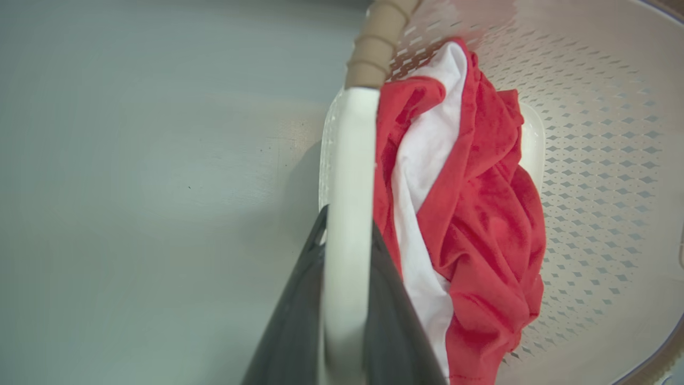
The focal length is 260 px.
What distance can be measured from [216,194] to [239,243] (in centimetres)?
4.6

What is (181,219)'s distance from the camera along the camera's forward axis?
211mm

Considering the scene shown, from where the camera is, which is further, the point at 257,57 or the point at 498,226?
the point at 257,57

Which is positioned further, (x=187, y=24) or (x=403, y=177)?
(x=187, y=24)

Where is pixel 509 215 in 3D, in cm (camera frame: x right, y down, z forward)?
(10.0, 0.6, 15.4)

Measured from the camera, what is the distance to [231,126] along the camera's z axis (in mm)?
213

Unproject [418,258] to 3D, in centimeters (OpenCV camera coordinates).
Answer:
(4.0, 2.8, 13.7)

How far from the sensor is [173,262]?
214 mm

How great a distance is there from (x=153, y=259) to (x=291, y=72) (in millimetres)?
193

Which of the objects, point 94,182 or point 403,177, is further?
point 94,182

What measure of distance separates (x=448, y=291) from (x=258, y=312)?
0.561 feet

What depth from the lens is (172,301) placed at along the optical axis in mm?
217

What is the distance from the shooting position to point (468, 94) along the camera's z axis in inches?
5.95

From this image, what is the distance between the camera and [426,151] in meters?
0.141

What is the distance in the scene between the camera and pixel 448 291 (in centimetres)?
14.7

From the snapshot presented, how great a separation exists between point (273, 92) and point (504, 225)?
0.199m

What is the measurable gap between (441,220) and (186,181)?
194mm

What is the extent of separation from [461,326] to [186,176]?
22.4 centimetres

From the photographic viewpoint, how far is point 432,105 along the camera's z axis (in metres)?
0.138

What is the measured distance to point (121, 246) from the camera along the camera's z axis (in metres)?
0.202

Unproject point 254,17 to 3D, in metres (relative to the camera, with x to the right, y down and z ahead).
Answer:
(-0.071, -0.152, 0.206)
